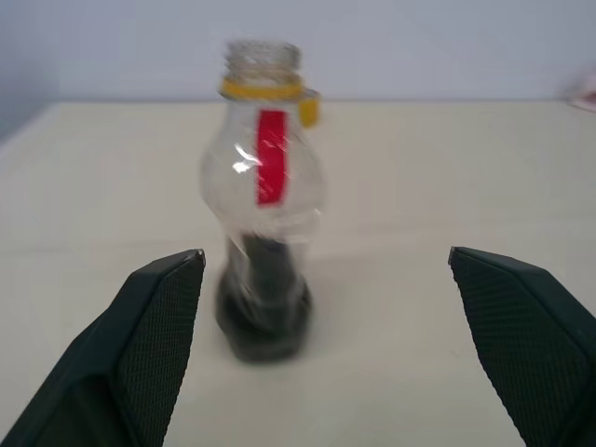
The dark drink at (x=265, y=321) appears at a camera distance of 188 mm.
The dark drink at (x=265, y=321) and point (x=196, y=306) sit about 97 mm from each other.
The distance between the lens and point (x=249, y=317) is 192 mm.
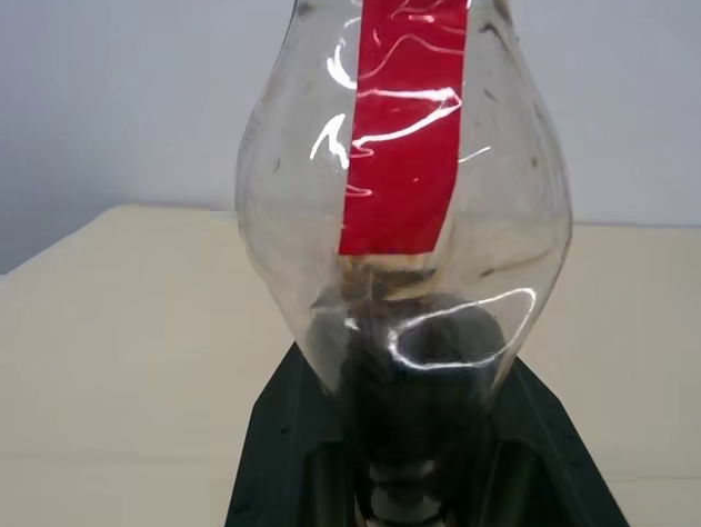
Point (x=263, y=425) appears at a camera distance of 64 mm.
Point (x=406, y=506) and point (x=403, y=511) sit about 1 mm from each other.
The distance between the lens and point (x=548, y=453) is 61 mm.
